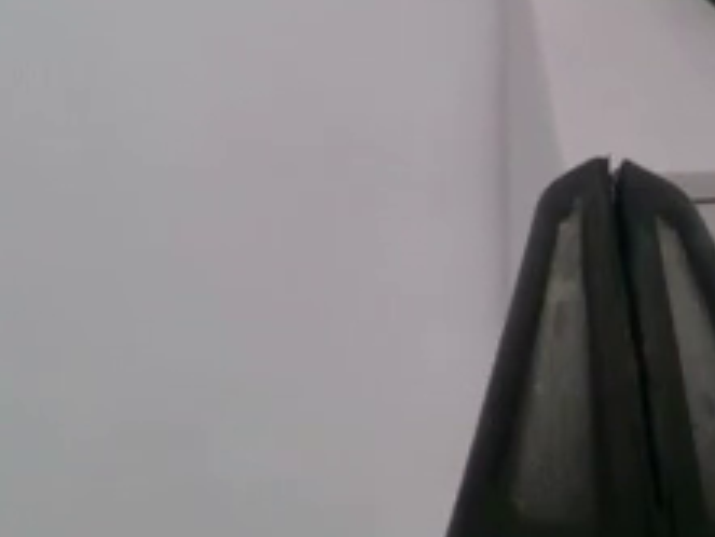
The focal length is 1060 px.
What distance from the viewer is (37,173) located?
0.69m

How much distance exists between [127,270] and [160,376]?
9.8 cm

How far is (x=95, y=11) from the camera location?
63.1 cm

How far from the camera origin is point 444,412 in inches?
31.73

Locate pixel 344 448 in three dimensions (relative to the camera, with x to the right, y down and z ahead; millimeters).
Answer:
(-9, 140, 837)

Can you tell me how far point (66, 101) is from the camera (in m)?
0.66

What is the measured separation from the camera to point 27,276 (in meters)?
0.74

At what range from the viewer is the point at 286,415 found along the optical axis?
2.675 ft

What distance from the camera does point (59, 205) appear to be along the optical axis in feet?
2.32

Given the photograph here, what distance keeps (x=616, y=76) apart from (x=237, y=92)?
1.128 ft

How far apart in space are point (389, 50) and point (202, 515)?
0.45 metres

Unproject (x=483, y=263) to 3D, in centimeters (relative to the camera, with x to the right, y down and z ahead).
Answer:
(8.7, -0.4, 71.9)

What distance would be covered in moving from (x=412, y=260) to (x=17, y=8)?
0.29 meters

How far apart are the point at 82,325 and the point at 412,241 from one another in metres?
0.24

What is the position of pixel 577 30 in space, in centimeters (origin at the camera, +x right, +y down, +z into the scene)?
(8.2, -9.0, 38.6)

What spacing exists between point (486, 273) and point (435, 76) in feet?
0.50

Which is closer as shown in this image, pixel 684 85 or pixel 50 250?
pixel 684 85

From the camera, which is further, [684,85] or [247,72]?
[247,72]

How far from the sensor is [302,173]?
68.7cm

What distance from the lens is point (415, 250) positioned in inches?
28.31
